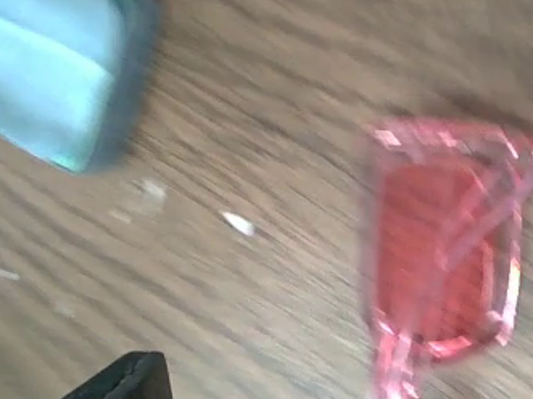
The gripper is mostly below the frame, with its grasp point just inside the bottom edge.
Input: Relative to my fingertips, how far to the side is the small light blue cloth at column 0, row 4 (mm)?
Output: 140 to the left
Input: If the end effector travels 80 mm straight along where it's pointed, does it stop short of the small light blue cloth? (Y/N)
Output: Y
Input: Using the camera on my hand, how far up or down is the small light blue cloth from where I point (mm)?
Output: 24 up
